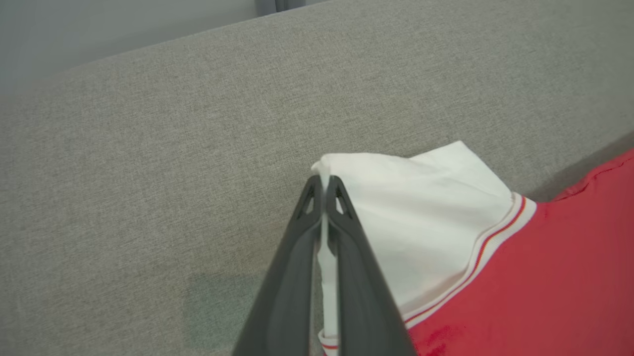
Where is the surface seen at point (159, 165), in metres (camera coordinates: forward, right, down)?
(0.171, -0.112, -0.002)

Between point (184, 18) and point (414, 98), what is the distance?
479 millimetres

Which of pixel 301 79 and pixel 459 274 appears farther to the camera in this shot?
pixel 301 79

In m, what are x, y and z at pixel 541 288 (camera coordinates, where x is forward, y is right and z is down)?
(0.168, 0.164, 0.088)

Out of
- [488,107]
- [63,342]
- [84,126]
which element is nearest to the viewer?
[63,342]

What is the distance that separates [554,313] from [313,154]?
208 mm

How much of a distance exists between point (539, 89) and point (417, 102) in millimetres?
126

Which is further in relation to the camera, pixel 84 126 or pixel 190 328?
pixel 84 126

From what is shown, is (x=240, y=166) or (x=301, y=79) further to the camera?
(x=301, y=79)

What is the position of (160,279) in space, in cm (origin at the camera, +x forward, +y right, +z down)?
(15.3, -10.1, 7.2)

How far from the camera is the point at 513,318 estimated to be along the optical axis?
0.527 ft

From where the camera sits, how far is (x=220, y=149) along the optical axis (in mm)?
178

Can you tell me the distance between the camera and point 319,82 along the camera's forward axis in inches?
7.87

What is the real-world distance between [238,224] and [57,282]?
0.12 m

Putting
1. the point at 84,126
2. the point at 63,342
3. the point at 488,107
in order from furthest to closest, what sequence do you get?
the point at 488,107 > the point at 84,126 > the point at 63,342

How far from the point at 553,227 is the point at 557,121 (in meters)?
0.10

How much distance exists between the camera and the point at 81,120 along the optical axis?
7.00 inches

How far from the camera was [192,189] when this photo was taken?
169mm

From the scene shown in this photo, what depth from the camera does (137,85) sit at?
0.19m

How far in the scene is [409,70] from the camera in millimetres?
211

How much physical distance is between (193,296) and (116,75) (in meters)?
0.18

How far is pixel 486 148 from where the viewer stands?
0.20 meters

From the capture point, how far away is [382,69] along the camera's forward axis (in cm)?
20.9
